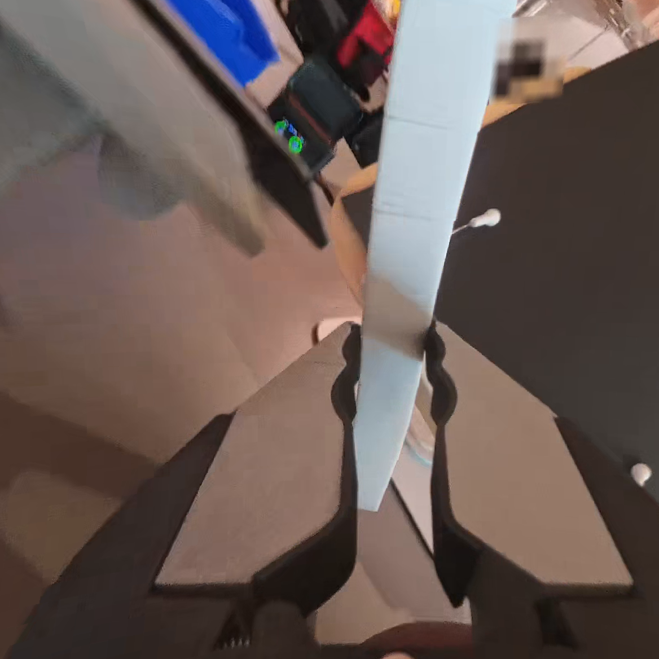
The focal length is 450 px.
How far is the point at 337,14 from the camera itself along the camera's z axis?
2.312 meters

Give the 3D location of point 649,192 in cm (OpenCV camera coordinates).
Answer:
(21.7, -9.1, 28.8)

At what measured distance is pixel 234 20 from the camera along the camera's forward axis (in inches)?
11.36

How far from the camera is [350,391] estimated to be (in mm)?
107

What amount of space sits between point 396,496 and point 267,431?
0.881ft

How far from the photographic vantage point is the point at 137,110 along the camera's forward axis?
96mm

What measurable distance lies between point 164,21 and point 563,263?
0.242m

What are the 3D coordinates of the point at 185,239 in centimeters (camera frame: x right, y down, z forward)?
(-8.9, -5.5, 31.7)

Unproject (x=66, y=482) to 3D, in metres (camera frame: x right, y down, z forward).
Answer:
(-0.097, 0.059, 0.182)

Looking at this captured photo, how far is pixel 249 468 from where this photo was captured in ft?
0.272

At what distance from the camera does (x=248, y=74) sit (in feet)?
1.073

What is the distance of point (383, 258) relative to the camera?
0.378 feet

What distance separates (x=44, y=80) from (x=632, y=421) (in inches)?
12.29

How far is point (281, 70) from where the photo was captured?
67.6cm

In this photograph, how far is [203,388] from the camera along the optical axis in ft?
0.839
